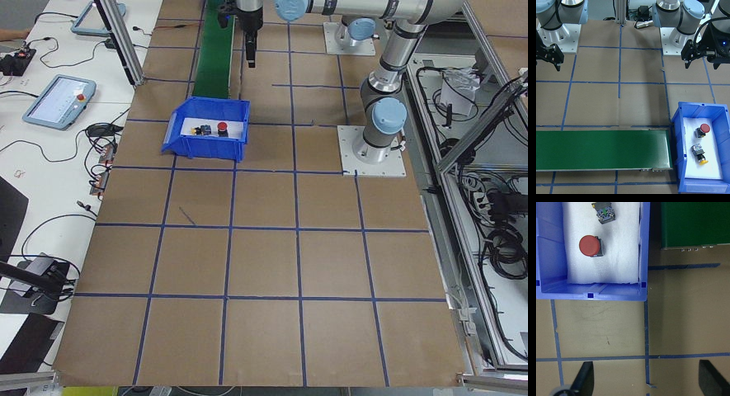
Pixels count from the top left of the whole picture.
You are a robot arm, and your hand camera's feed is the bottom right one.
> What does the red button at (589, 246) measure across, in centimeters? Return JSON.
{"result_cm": 3.9}
